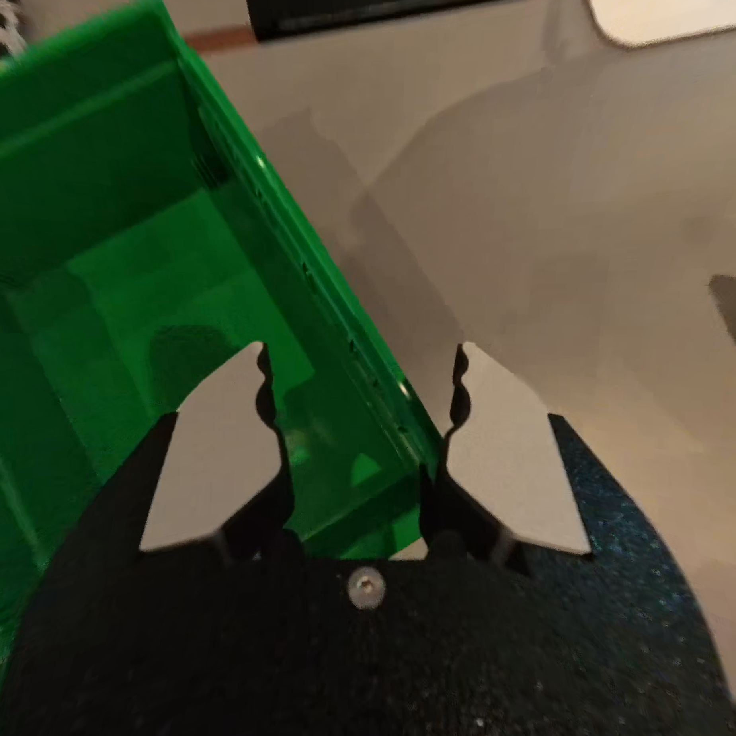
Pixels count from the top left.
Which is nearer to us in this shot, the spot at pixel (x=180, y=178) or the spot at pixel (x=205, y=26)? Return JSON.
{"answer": "spot at pixel (x=180, y=178)"}
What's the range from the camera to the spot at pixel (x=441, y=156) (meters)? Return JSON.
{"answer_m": 0.252}
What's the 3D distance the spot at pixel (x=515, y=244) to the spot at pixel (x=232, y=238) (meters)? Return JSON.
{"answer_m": 0.215}
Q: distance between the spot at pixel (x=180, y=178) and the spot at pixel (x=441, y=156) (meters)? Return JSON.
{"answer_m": 0.197}
